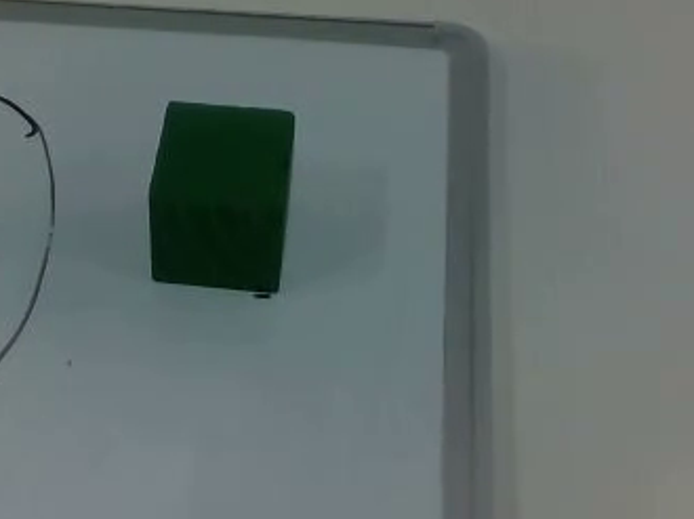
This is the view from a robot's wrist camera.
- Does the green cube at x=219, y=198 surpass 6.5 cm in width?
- no
